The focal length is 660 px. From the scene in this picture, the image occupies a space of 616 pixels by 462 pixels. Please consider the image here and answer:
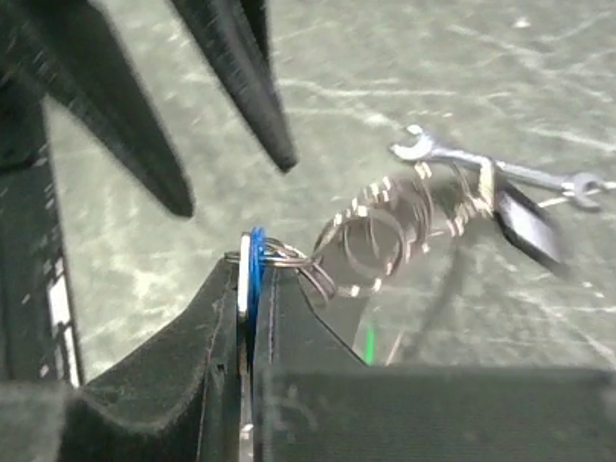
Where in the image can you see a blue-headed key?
[250, 256]

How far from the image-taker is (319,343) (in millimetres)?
94

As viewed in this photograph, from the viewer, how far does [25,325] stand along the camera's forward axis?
0.449 metres

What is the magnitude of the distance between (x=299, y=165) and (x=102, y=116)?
14.55 inches

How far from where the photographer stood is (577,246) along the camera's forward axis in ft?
1.666

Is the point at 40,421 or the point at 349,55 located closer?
the point at 40,421

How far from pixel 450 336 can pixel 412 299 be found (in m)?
0.036

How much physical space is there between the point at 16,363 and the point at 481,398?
0.459 m

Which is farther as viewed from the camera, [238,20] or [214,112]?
[214,112]

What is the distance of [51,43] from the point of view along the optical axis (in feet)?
0.484

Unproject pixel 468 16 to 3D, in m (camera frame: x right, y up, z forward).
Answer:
(0.149, 0.200, 0.610)

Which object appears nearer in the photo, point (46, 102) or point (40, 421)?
point (40, 421)

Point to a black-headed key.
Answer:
[529,226]

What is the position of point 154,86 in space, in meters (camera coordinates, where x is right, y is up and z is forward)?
(-0.130, 0.123, 0.551)

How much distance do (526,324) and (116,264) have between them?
29.6 cm

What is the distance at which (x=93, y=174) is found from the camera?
509 millimetres

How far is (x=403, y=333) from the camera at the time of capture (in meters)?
0.468

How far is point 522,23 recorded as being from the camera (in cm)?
61.0

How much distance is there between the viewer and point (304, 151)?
1.740ft
